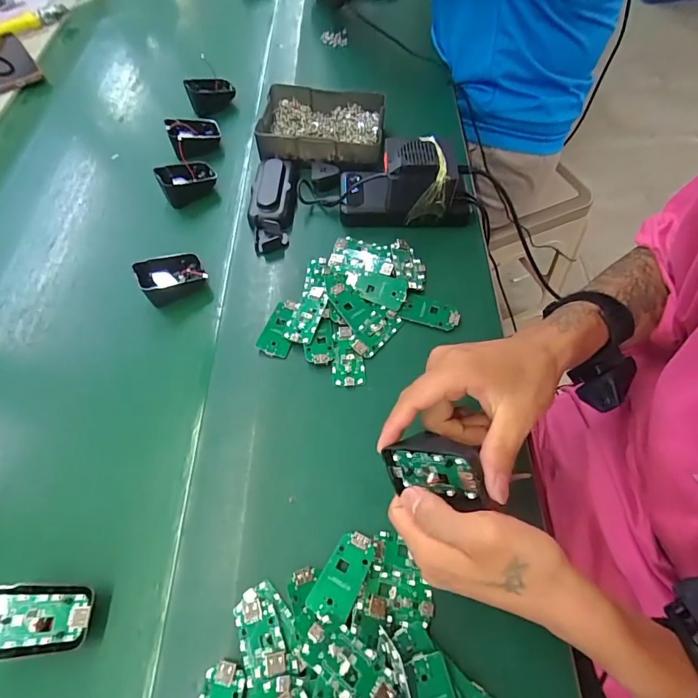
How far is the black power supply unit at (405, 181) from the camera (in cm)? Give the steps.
Edge pixels: (340, 183), (464, 183)
Physical size ≈ 14.1 cm
Size in pixels = 464 - 340 = 124 px
Focal length ≈ 420 px
Distance from the camera = focal length × physical size / size in pixels = 420 × 14.1 / 124 = 47.8 cm
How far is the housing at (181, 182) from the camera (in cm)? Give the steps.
Edge pixels: (162, 191), (210, 167)
Physical size ≈ 6.8 cm
Size in pixels = √((210 - 162)² + (191 - 167)²) = 54 px
Distance from the camera = focal length × physical size / size in pixels = 420 × 6.8 / 54 = 52.9 cm
